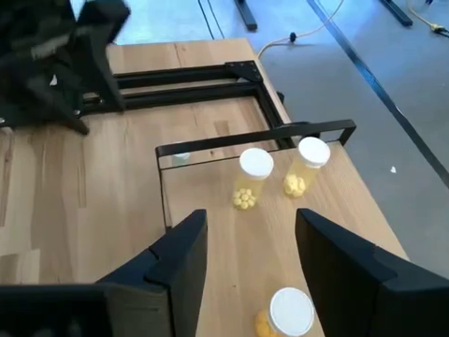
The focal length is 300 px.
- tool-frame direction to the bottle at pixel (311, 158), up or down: down
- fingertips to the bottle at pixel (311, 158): 14 centimetres
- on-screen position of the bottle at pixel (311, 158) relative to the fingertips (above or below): above
